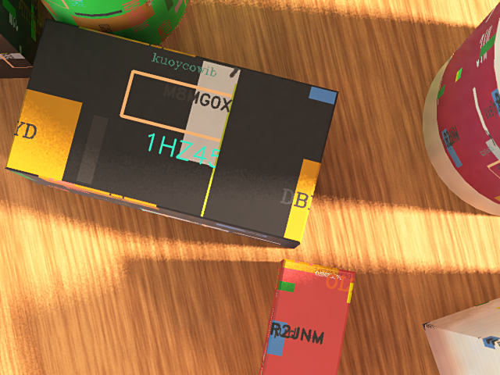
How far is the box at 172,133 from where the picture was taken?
45.2 cm
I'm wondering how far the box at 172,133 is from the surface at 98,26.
5.5 cm
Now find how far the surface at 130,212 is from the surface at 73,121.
8.2 cm
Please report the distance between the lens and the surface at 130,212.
52.3 cm
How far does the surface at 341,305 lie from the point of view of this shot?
44.9 cm
